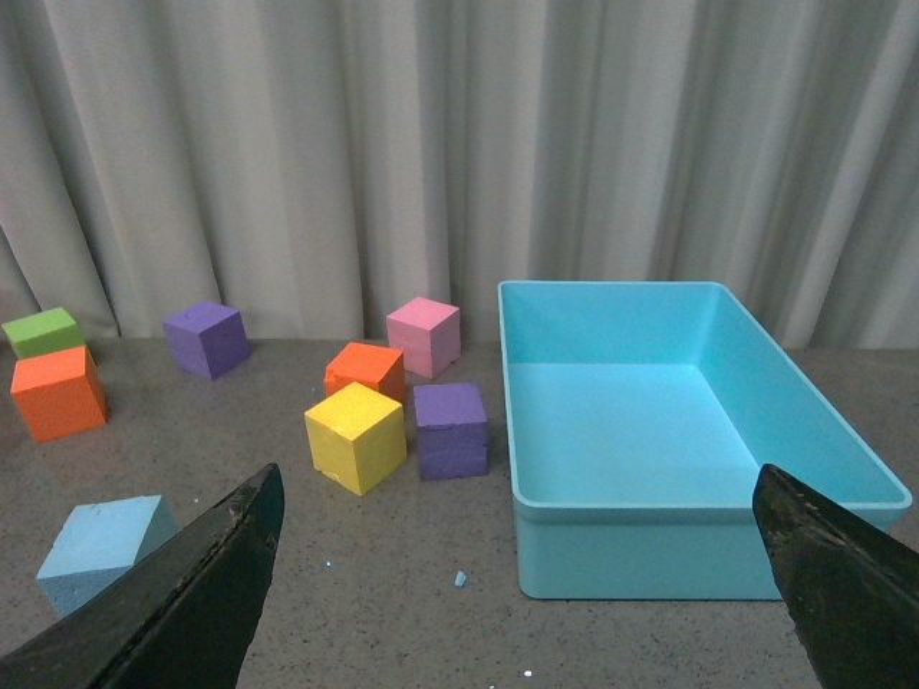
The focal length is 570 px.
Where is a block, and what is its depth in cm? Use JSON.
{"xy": [355, 429], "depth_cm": 45.0}
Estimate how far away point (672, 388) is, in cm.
60.2
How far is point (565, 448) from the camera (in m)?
0.52
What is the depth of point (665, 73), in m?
0.56
